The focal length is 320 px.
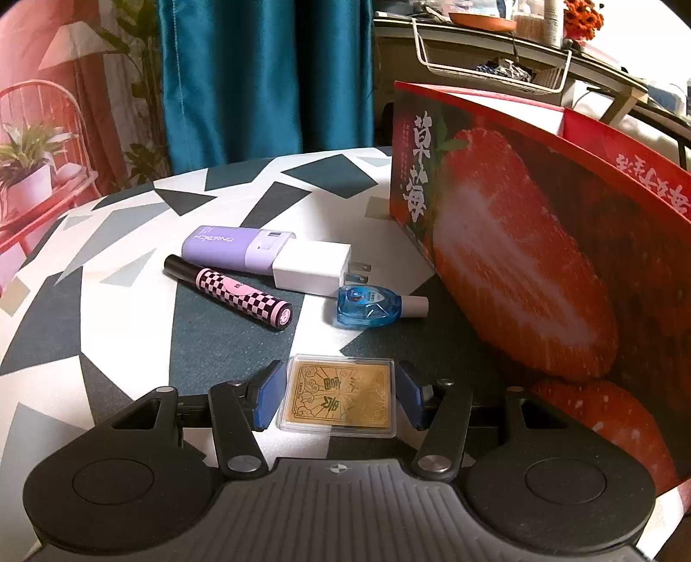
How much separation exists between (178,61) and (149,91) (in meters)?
0.70

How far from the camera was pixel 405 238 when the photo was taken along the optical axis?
0.922ft

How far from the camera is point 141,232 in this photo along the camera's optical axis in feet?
1.01

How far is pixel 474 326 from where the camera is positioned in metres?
0.20

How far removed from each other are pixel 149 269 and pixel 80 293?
0.08 m

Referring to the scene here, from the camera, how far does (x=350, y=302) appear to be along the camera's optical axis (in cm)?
19.5

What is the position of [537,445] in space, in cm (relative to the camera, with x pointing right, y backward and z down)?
(4.6, -5.9, 3.5)

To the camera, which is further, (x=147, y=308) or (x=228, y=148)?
(x=228, y=148)

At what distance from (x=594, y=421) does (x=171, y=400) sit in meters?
0.16

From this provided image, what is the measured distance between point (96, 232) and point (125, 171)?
0.70 meters

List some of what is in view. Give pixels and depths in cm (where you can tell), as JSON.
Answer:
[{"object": "strawberry", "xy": [514, 260], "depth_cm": 14.8}, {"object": "black cap", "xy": [181, 269], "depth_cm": 23.1}, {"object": "lilac power bank", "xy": [236, 249], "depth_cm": 23.1}, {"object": "clear plastic case", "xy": [339, 399]}]

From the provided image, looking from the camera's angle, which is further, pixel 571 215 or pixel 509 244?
pixel 509 244

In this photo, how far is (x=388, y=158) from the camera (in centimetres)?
45.7

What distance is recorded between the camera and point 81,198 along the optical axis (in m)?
0.68

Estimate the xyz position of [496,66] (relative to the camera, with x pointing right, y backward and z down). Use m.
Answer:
(0.373, -0.567, -0.540)

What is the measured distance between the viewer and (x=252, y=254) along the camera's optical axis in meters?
0.23

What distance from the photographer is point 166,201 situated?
1.194 feet

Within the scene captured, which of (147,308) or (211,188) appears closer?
(147,308)
